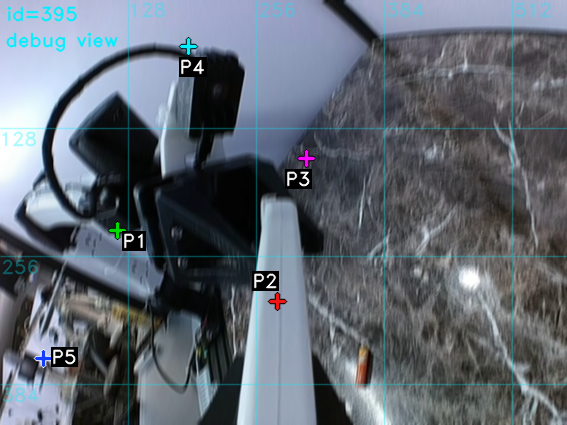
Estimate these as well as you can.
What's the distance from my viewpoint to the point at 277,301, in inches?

About 3.3 inches.

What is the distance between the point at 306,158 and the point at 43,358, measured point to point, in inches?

I'd say 148.4 inches.

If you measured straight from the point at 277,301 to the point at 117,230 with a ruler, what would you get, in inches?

Close to 11.3 inches.

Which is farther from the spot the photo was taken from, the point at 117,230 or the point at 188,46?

I'd go with the point at 188,46.

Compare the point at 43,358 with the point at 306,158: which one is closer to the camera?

The point at 306,158 is nearer the lens.

